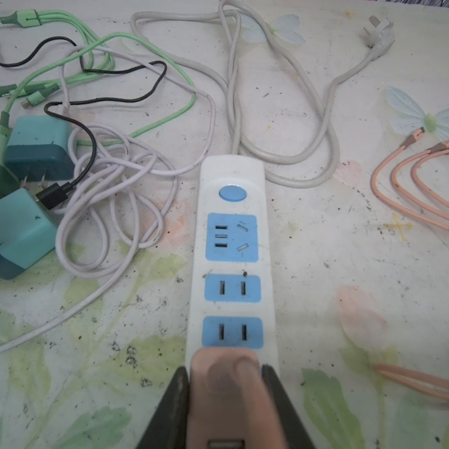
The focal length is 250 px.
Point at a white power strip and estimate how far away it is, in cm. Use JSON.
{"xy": [231, 320], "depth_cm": 14.4}
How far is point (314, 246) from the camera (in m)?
0.20
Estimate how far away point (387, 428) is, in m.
0.15
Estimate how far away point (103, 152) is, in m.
0.20
